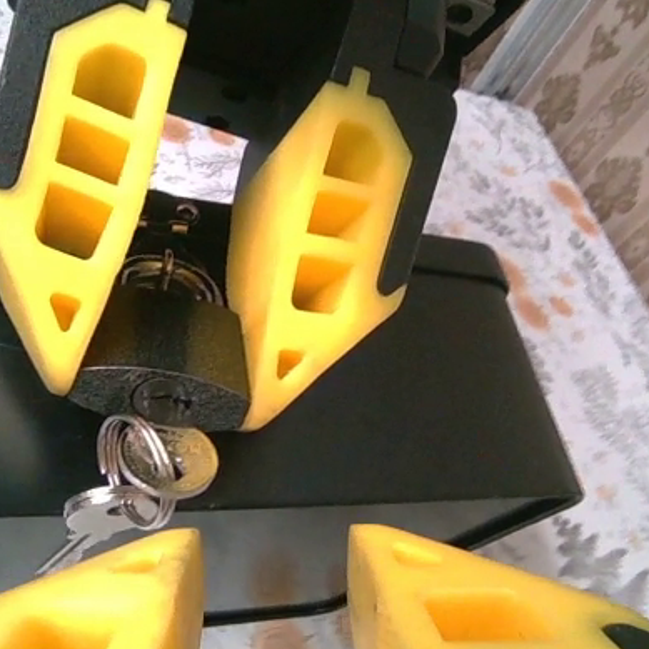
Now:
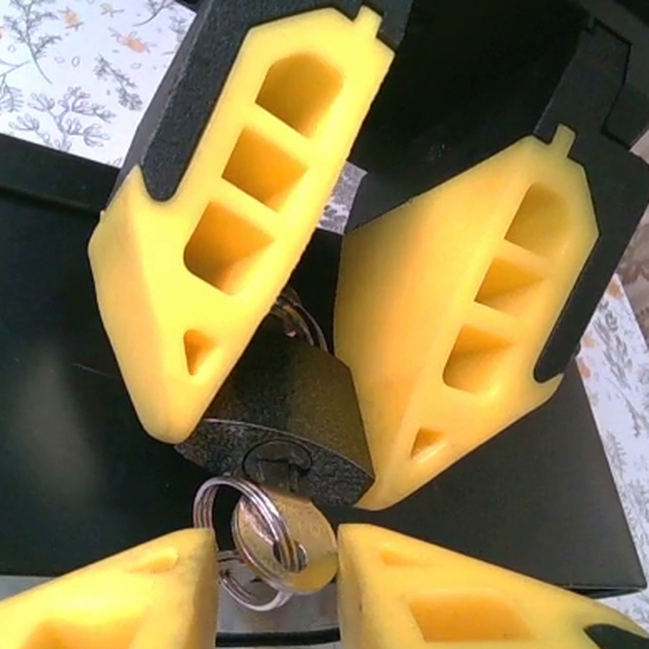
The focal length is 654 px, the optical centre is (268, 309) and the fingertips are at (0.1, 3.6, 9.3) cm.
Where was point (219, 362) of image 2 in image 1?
[86, 317]
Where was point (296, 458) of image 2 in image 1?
[180, 393]
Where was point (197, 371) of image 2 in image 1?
[69, 327]
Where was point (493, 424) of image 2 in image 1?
[348, 338]
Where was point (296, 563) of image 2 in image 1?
[172, 473]
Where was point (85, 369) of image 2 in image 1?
[2, 346]
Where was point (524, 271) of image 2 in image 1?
[354, 200]
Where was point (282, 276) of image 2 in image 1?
[127, 237]
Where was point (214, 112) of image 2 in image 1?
[37, 108]
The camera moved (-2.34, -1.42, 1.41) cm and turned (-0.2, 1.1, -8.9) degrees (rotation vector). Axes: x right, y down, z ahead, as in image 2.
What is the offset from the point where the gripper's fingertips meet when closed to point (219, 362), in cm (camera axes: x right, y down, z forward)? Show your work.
Same point in image 1: (86, 317)
Lens distortion: small
Without the rotation = (86, 317) rotated by (0.2, -1.1, 8.9) degrees = (74, 285)
Parallax in x = 74 - 219 = -145 px
Pixels from centre = 74 - 268 = -194 px
Depth = (focal length * move right - pixels from centre * move ahead) / parallax = (654 * (-2.34) - (-194) * 1.41) / (-145) = (-1530.36 - (-273.54)) / (-145) = -1256.82 / (-145) = 8.7 cm
Right of the camera = (x - centre x) * depth / focal length = (219 - 268) * 8.7 / 654 = -0.7 cm
Down from the camera = (y - centre y) * depth / focal length = (362 - 309) * 8.7 / 654 = 0.7 cm
Offset = (right, down, depth) - fingertips = (-0.7, 0.7, 8.7) - (0.1, 3.6, 9.3) = (-0.8, -2.9, -0.6) cm
Would closing now pinch that exact spot? no
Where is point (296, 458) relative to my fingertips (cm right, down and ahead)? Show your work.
Same point in image 1: (180, 393)
Lens distortion: small
Without the rotation = (180, 393) rotated by (0.2, -1.1, 8.9) degrees = (155, 375)
Parallax in x = 155 - 296 = -141 px
Pixels from centre = 155 - 268 = -113 px
Depth = (focal length * move right - pixels from centre * move ahead) / parallax = (654 * (-2.34) - (-113) * 1.41) / (-141) = (-1530.36 - (-159.33)) / (-141) = -1371.03 / (-141) = 9.7 cm
Right of the camera = (x - centre x) * depth / focal length = (296 - 268) * 9.7 / 654 = 0.4 cm
Down from the camera = (y - centre y) * depth / focal length = (458 - 309) * 9.7 / 654 = 2.2 cm
Offset = (right, down, depth) - fingertips = (0.4, 2.2, 9.7) - (0.1, 3.6, 9.3) = (0.3, -1.4, 0.4) cm
Would closing now pinch that exact spot? maybe
